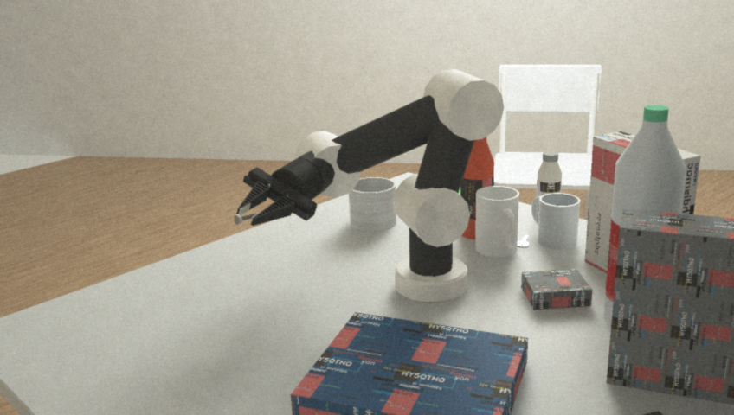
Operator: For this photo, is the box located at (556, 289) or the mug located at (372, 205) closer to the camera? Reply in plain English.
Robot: Out of the box located at (556, 289) and the mug located at (372, 205), closest to the camera is the box.
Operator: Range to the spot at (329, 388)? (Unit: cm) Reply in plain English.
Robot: The spot at (329, 388) appears at a camera distance of 88.9 cm.
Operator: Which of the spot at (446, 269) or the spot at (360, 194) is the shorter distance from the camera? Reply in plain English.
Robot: Of the spot at (446, 269) and the spot at (360, 194), the one in front from the camera's view is the spot at (446, 269).
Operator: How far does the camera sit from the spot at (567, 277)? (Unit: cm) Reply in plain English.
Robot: The spot at (567, 277) is at a depth of 115.8 cm.
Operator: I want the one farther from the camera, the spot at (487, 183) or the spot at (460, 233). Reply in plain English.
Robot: Of the spot at (487, 183) and the spot at (460, 233), the more distant from the viewpoint is the spot at (487, 183).
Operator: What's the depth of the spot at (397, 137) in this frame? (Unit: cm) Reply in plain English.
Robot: The camera's distance to the spot at (397, 137) comes out to 114.3 cm.
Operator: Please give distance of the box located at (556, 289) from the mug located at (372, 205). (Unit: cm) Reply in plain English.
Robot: A straight line from the box located at (556, 289) to the mug located at (372, 205) would be 41.4 cm long.
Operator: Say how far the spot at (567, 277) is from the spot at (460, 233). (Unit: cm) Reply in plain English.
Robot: The direct distance between the spot at (567, 277) and the spot at (460, 233) works out to 18.1 cm.
